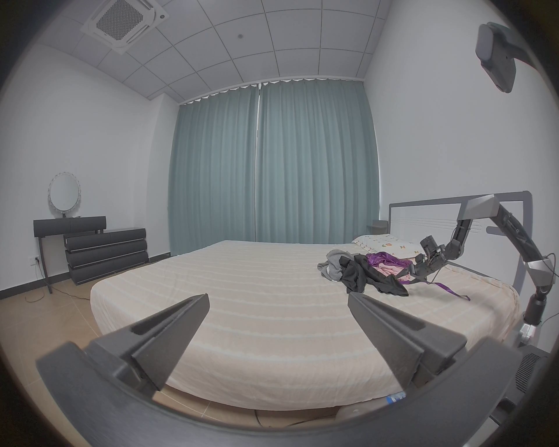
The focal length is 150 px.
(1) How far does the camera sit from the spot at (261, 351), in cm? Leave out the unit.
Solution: 29.9
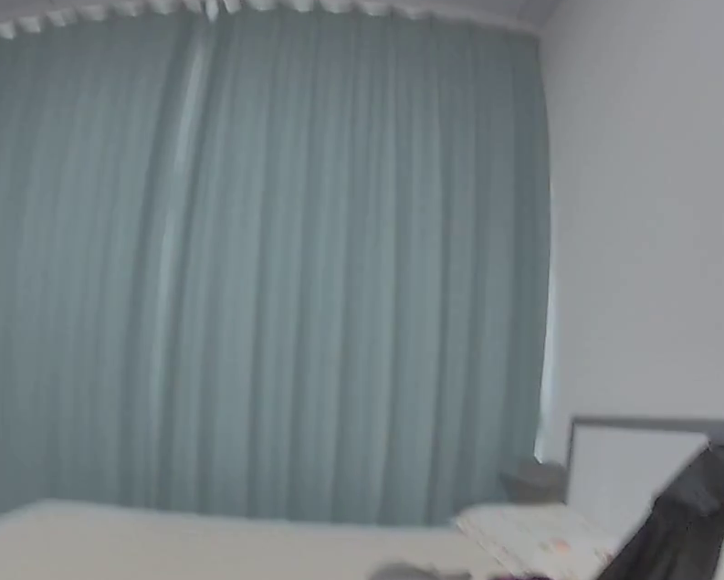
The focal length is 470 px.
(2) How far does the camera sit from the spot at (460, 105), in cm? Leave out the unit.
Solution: 235.6
